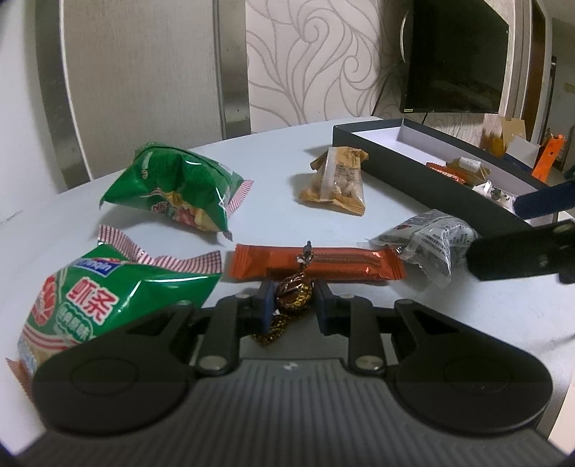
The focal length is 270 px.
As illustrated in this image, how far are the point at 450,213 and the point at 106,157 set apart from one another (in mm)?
515

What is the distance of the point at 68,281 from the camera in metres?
0.10

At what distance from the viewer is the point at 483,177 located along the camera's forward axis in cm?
26.1

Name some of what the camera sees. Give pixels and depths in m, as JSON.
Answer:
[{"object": "orange bar", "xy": [316, 264], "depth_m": 0.167}, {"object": "white table", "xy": [273, 172], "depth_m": 0.306}, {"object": "dark monitor", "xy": [456, 58], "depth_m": 0.631}, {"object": "box", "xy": [413, 172], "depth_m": 0.253}, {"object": "nut packet", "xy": [338, 185], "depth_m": 0.243}, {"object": "brown-and-gold wrapped candy", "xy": [293, 293], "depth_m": 0.150}]

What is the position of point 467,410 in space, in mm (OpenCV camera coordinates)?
(36, 39, 35)

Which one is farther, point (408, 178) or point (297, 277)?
point (408, 178)

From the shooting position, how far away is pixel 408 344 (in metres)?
0.07

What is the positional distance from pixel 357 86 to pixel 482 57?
67.2cm

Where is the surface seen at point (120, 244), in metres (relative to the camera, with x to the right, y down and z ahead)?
(-0.114, 0.015, 0.151)

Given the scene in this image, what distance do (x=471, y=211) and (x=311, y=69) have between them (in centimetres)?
49.2

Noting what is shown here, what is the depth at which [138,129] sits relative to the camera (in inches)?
15.24

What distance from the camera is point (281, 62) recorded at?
49.8cm

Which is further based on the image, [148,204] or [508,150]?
[508,150]

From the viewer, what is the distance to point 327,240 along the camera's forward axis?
0.687 ft

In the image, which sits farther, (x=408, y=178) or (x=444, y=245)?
(x=408, y=178)

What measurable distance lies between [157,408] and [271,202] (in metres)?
0.22

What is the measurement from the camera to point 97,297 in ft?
0.30

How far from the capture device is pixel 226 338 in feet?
0.23
